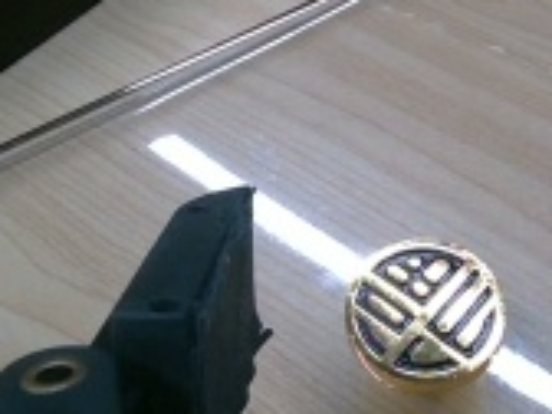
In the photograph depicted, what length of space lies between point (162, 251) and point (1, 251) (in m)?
0.137

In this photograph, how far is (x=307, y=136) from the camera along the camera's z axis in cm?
21.5

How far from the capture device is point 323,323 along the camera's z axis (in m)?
0.178

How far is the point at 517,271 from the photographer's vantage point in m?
0.178

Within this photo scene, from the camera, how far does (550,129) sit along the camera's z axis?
0.202 meters

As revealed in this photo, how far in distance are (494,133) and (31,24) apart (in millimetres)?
159

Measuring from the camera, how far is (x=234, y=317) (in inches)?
3.44

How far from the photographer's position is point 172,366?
2.86 inches

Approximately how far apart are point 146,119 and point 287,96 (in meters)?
0.045

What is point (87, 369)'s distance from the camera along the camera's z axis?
2.75 inches

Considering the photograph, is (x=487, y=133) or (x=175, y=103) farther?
(x=175, y=103)

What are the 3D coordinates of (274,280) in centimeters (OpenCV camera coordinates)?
(0.0, 1.9, 18.8)

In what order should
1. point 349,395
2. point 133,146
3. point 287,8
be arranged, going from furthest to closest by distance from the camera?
point 287,8, point 133,146, point 349,395

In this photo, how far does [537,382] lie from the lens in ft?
0.526

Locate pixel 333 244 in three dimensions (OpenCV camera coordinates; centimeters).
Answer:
(1.6, 1.0, 19.1)

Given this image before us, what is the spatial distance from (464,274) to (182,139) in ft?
0.351

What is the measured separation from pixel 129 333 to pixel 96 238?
137 millimetres

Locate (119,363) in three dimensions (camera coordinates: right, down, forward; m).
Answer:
(-0.015, 0.015, 0.073)

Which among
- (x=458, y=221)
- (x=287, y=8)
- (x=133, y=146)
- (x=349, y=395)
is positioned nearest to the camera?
(x=349, y=395)

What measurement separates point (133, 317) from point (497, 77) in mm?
174

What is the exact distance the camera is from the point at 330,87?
22.5 cm

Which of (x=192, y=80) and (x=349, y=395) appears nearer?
(x=349, y=395)

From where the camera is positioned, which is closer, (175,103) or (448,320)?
(448,320)
